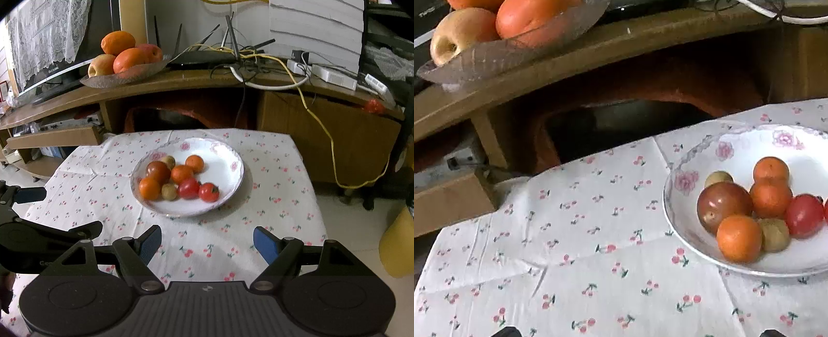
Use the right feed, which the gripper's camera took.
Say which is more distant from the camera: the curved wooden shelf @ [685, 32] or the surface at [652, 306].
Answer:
The curved wooden shelf @ [685, 32]
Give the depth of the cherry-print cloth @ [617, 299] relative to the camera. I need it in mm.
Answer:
257 mm
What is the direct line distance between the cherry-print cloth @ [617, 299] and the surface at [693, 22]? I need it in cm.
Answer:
29 cm
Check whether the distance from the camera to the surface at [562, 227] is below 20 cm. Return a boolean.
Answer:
False
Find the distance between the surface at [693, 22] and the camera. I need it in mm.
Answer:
370 mm
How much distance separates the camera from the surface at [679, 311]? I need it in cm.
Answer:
23 cm
